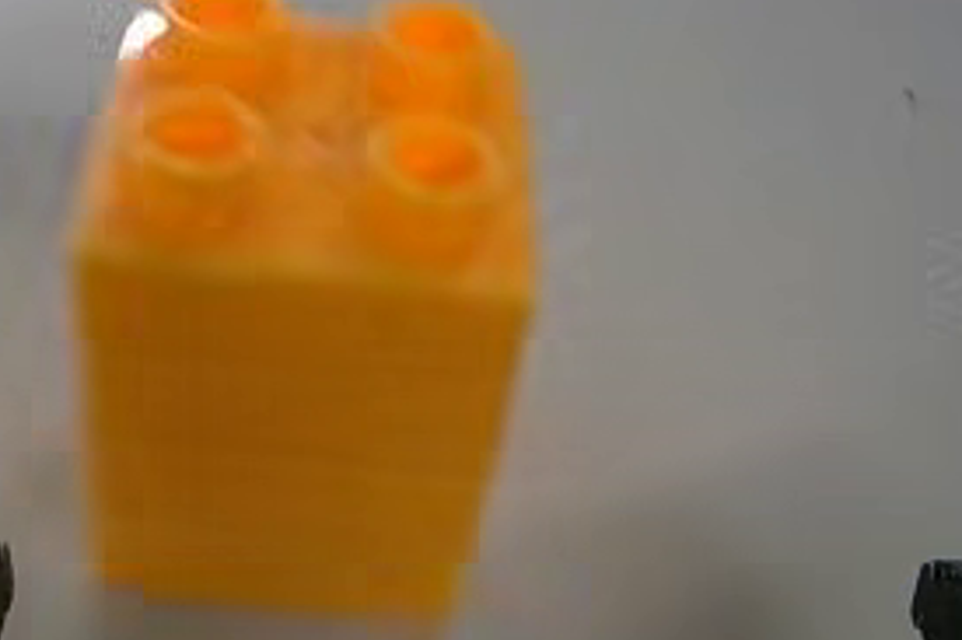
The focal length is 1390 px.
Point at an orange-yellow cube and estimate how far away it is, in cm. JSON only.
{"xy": [302, 225], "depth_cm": 10.0}
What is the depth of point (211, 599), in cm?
12.5
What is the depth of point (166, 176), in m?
0.096
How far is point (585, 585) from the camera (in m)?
0.127
